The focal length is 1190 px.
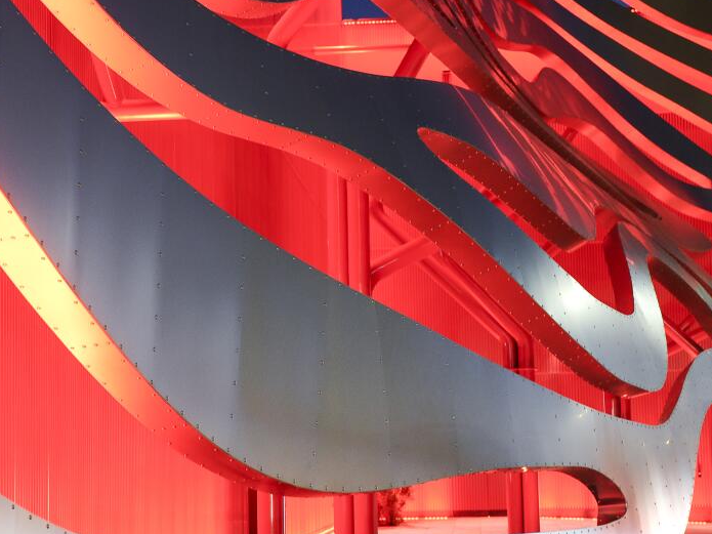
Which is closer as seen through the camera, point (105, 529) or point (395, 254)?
point (105, 529)

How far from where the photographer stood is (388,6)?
1159cm

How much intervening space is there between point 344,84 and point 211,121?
160 centimetres

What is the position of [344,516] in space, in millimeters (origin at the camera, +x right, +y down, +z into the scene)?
(-114, 2502, 11892)

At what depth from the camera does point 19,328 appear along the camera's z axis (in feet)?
29.7

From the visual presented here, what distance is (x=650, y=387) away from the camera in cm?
1363

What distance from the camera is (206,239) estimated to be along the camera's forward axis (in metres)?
7.31

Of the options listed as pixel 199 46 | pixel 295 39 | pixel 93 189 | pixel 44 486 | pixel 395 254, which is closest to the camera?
pixel 93 189

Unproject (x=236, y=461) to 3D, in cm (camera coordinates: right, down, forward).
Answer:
(-73, 119, 721)

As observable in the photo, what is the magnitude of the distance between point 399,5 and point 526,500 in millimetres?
8256

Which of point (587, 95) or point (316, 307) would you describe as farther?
point (587, 95)

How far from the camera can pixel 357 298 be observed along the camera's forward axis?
8.72 m

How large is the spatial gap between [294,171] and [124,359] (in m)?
6.85

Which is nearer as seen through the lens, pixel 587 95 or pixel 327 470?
pixel 327 470

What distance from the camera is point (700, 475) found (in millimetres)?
26897

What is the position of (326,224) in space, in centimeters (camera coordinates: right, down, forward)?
(-36, -50, 1417)

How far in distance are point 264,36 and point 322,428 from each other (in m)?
6.25

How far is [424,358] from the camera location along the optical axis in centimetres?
928

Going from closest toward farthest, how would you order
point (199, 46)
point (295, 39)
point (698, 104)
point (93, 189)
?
point (93, 189), point (199, 46), point (295, 39), point (698, 104)

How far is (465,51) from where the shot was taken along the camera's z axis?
12.7 metres

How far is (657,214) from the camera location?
1982cm

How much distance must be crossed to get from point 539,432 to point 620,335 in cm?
275

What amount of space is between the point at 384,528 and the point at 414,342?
1591 cm
